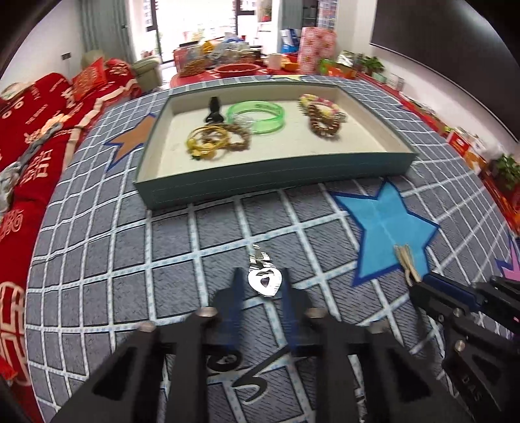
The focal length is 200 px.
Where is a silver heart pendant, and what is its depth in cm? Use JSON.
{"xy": [257, 275], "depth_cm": 12.8}
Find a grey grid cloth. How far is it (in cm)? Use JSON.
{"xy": [112, 265], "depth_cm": 12.9}
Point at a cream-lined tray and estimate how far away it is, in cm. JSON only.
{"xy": [300, 163], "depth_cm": 15.4}
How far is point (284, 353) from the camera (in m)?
0.102
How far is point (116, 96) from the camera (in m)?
1.051
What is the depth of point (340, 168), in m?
0.167
